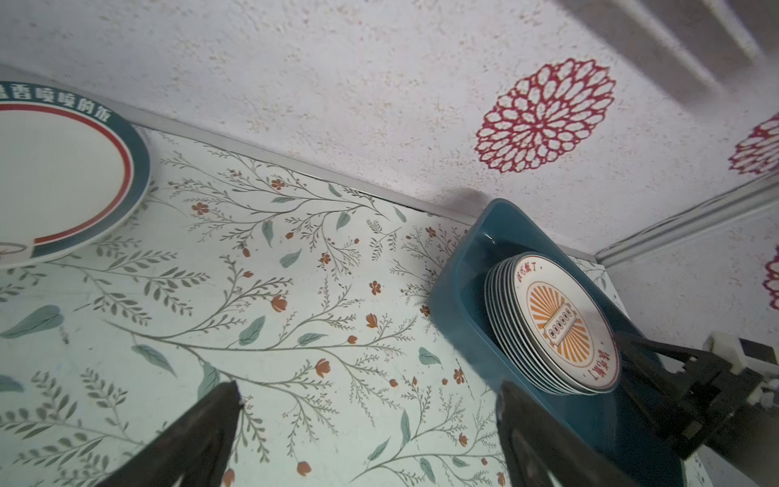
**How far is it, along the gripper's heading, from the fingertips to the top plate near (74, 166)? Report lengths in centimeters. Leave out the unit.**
20.3

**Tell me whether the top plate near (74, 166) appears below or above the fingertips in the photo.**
above

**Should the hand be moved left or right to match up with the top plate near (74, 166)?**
left

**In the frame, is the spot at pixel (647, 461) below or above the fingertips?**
below

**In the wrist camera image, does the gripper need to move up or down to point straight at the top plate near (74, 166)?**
up

